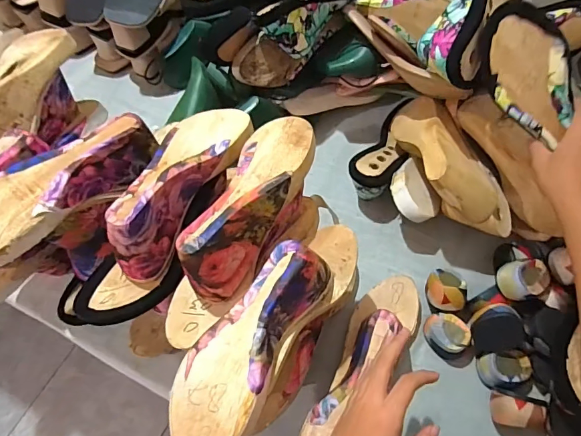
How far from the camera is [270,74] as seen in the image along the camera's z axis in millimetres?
645

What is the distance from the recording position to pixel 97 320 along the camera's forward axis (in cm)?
46.7

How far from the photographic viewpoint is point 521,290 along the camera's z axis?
49.5cm

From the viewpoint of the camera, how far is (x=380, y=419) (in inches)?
13.34

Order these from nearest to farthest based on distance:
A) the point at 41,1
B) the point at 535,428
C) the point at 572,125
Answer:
the point at 572,125
the point at 535,428
the point at 41,1

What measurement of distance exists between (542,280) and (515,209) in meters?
0.105

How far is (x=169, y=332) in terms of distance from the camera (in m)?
0.444

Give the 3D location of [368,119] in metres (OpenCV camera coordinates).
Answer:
(0.146, -0.181, 0.743)

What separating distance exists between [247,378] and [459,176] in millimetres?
346

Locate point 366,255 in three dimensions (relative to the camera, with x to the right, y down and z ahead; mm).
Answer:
(119, 58, 627)

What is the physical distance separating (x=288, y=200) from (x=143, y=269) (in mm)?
180

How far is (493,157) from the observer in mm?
551

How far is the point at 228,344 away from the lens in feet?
1.211

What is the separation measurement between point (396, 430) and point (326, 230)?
22.9 centimetres

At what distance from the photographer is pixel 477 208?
0.509 meters

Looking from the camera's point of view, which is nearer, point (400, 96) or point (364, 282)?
point (364, 282)

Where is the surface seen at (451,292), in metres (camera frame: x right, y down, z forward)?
(0.216, 0.099, 0.531)

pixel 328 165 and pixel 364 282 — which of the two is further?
pixel 328 165

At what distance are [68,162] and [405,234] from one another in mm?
462

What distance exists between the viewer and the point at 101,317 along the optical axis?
0.468 metres

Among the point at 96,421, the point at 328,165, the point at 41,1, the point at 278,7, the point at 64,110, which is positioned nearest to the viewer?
the point at 278,7

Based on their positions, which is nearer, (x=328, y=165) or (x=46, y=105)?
(x=46, y=105)

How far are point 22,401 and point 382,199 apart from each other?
1.314 meters
